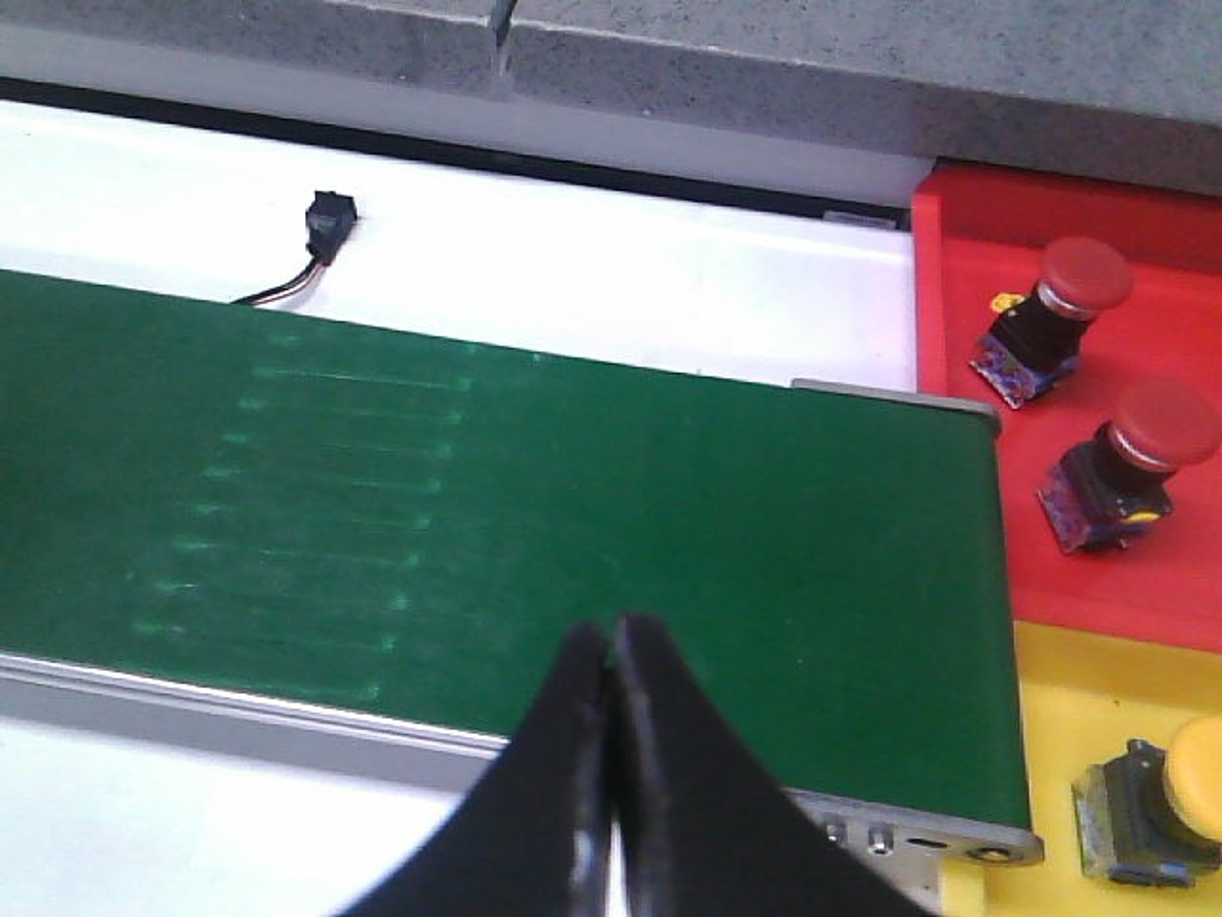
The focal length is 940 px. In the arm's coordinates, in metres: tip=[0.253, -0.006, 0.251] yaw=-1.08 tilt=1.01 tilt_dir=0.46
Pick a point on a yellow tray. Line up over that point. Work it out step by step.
Yellow tray: at (1096, 692)
Where the gripper would land: below the image
Error right in the image ≈ 0.191 m
Error up in the image ≈ 0.097 m
Image right, in the arm's axes = (cos(yaw), sin(yaw)) = (cos(-1.08), sin(-1.08)) = (0.471, -0.882)
Image up, in the arm's axes = (-sin(yaw), cos(yaw)) = (0.882, 0.471)
Move = error right · image right + error up · image up = 0.191 · (0.471, -0.882) + 0.097 · (0.882, 0.471) = (0.176, -0.123) m
New position = tip + move = (0.253, -0.006) + (0.176, -0.123) = (0.429, -0.129) m
Distance to move = √(0.176² + (-0.123)²) = 0.215 m
Lined up to begin with (within 0.02 m)? 0.215 ≥ 0.02, so no
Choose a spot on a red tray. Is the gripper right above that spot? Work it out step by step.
Red tray: at (982, 220)
Where the gripper would land: below the image
Error right in the image ≈ 0.199 m
Error up in the image ≈ 0.340 m
Image right, in the arm's axes = (cos(yaw), sin(yaw)) = (cos(-1.08), sin(-1.08)) = (0.471, -0.882)
Image up, in the arm's axes = (-sin(yaw), cos(yaw)) = (0.882, 0.471)
Move = error right · image right + error up · image up = 0.199 · (0.471, -0.882) + 0.340 · (0.882, 0.471) = (0.394, -0.015) m
New position = tip + move = (0.253, -0.006) + (0.394, -0.015) = (0.647, -0.021) m
Distance to move = √(0.394² + (-0.015)²) = 0.394 m
Lined up (within 0.02 m)? 0.394 ≥ 0.02, so no
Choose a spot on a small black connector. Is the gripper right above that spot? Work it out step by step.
Small black connector: at (333, 211)
Where the gripper would land: below the image
Error right in the image ≈ -0.135 m
Error up in the image ≈ 0.341 m
Image right, in the arm's axes = (cos(yaw), sin(yaw)) = (cos(-1.08), sin(-1.08)) = (0.471, -0.882)
Image up, in the arm's axes = (-sin(yaw), cos(yaw)) = (0.882, 0.471)
Move = error right · image right + error up · image up = -0.135 · (0.471, -0.882) + 0.341 · (0.882, 0.471) = (0.237, 0.280) m
New position = tip + move = (0.253, -0.006) + (0.237, 0.280) = (0.490, 0.274) m
Distance to move = √(0.237² + 0.280²) = 0.367 m
Lined up (within 0.02 m)? 0.367 ≥ 0.02, so no
